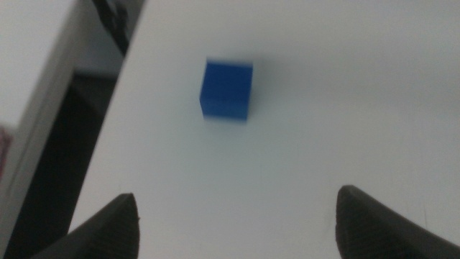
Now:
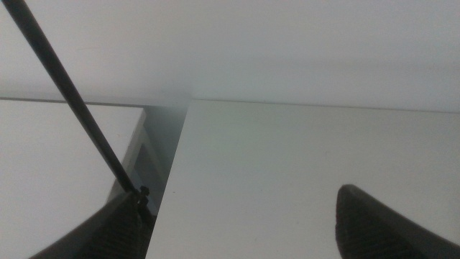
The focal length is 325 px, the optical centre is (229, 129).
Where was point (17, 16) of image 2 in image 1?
out of view
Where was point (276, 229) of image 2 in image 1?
[283, 47]
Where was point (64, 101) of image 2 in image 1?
out of view
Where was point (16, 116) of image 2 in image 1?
out of view
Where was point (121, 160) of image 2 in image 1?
out of view
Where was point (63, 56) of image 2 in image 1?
out of view
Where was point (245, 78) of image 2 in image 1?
out of view
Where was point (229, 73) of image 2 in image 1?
out of view
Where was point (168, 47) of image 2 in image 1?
out of view
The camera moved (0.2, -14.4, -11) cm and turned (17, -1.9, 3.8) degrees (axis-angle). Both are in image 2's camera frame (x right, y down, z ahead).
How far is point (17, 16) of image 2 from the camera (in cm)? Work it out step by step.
In image 1: out of view, so can't triangulate
Depth by eye: about 31.0 cm
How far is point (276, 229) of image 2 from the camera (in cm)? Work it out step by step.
In image 1: (283, 47)
Lens distortion: small
Corrected for the turn = (283, 47) rotated by (-17, 1.9, -3.8) degrees = (290, 141)
Shift in y = 141 - 229 = -88 px
Pixels from centre = 141 - 129 = 12 px
Depth = (focal length * move down - pixels from centre * move ahead) / shift = (325 * (-14.4) - 12 * (-11)) / (-88) = (-4680 - (-132)) / (-88) = -4548 / (-88) = 51.7 cm
